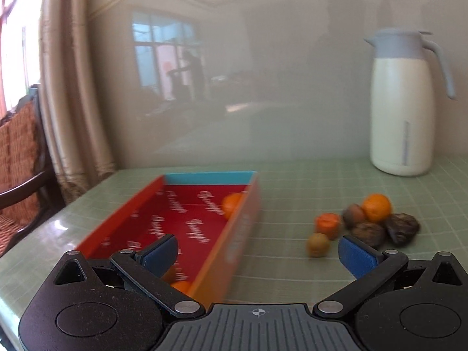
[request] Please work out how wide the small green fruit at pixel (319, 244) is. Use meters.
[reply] 0.03 m.
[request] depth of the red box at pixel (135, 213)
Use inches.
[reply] 13 in.
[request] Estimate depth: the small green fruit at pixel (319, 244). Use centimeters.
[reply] 25 cm.
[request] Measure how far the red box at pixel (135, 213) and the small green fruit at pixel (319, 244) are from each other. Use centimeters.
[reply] 26 cm.
